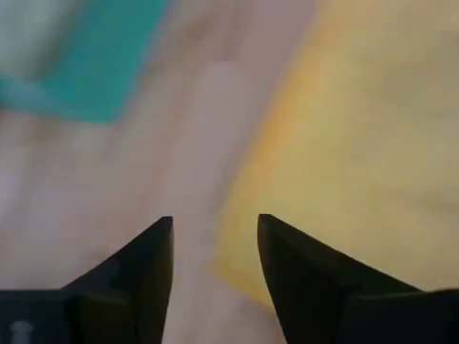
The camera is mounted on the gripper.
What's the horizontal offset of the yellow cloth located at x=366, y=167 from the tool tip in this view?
right by 81 mm
